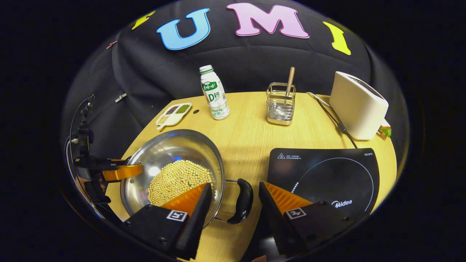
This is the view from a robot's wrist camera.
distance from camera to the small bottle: 12 inches
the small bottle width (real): 2 inches
